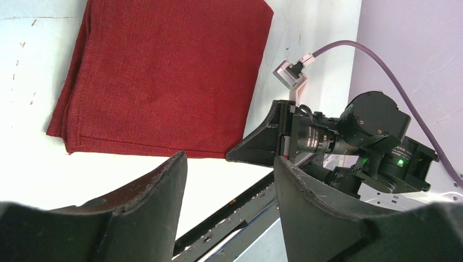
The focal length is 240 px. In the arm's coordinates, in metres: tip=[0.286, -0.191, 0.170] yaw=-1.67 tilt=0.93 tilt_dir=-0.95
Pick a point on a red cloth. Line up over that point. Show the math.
Red cloth: pixel (156, 95)
Where the gripper would land: (128, 116)
Gap right in the image ≈ 0.035 m
Gap up in the image ≈ 0.018 m
Image right, in the arm's axes = (cos(yaw), sin(yaw)) = (cos(-1.67), sin(-1.67)) = (-0.099, -0.995)
Image up, in the arm's axes = (-sin(yaw), cos(yaw)) = (0.995, -0.099)
Move = gap right * image right + gap up * image up = 0.035 * (-0.099, -0.995) + 0.018 * (0.995, -0.099) = (0.014, -0.037) m
Target = tip + move = (0.286, -0.191) + (0.014, -0.037) = (0.300, -0.228) m
Length of the move = sqrt(0.014^2 + (-0.037)^2) = 0.040 m
Lined up to begin with (within 0.02 m)? 0.040 >= 0.02, so no
